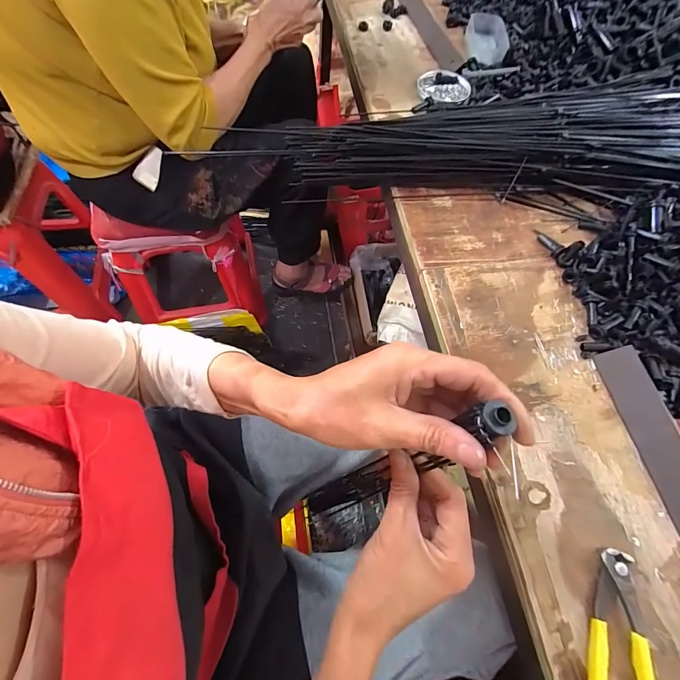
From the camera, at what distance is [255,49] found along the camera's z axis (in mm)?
596

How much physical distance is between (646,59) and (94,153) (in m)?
0.931

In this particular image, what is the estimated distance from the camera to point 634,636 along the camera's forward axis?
0.312 m

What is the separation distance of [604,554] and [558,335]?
227 mm

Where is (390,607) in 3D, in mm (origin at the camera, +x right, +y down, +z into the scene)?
(32, 173, 237)

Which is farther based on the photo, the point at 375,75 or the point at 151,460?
the point at 375,75

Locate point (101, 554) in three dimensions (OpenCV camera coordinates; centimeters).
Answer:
(-12.9, 11.5, 18.9)

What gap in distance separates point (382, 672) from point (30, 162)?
119.2cm

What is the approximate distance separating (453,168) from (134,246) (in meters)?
0.702

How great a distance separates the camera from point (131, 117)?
1.918 ft

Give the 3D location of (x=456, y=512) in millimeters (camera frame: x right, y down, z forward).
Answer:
(78, 116, 249)

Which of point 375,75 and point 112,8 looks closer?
point 112,8

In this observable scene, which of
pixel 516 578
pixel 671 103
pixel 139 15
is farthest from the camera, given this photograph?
pixel 671 103

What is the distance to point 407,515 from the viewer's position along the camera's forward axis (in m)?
0.253

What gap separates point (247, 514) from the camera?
397 mm

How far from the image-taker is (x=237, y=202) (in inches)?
28.16

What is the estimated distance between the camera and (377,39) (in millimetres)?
704

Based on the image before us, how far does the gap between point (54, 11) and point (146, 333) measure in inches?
18.10

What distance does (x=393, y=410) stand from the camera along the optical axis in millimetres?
216

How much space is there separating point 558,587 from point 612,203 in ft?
1.619

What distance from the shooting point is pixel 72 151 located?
0.593 metres

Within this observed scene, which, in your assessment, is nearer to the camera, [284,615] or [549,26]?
[284,615]

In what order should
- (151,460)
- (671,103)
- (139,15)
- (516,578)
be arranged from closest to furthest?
1. (151,460)
2. (516,578)
3. (139,15)
4. (671,103)
